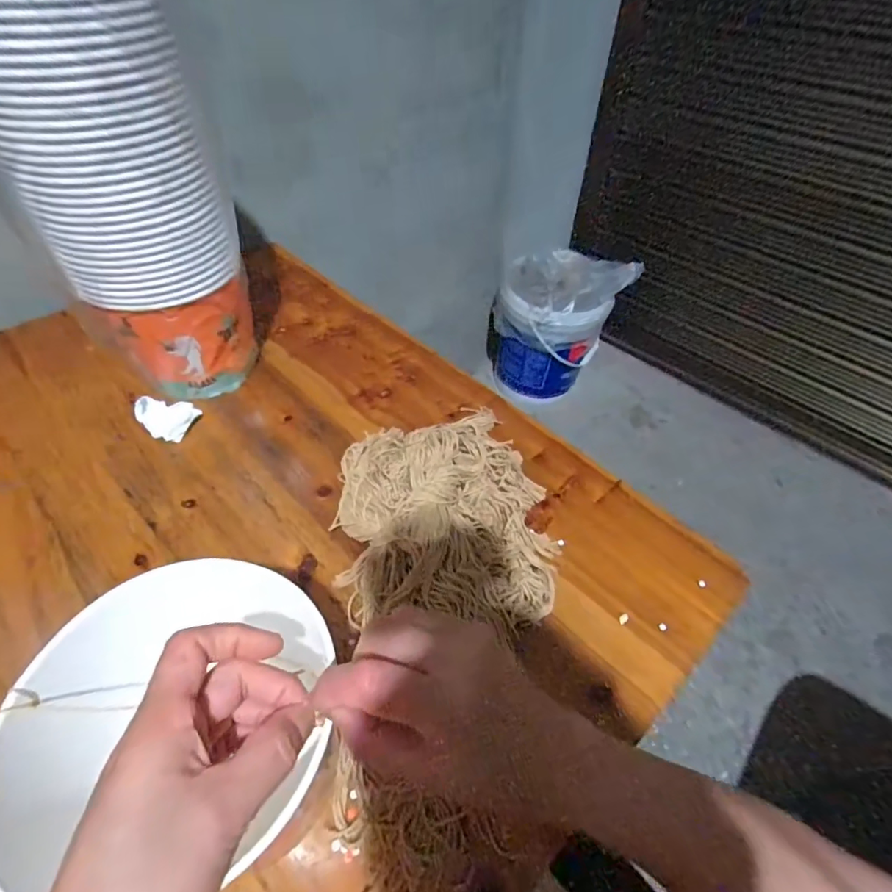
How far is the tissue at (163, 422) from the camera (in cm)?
55.4
